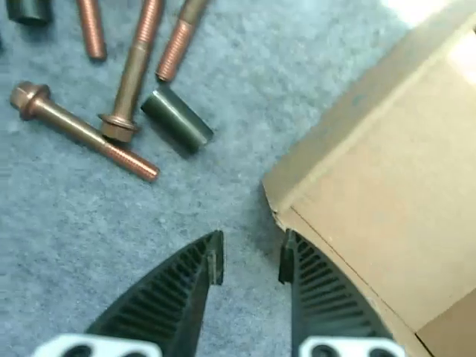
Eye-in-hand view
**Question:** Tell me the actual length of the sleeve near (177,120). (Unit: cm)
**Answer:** Looks like 3.5 cm.

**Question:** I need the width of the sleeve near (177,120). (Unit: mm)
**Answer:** It measures about 16 mm.

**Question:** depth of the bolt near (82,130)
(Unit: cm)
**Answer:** 16.6 cm.

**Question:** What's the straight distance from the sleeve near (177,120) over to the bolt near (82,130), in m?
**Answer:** About 0.048 m, straight-line.

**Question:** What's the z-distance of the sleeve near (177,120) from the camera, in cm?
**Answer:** The sleeve near (177,120) sits about 16.3 cm away.

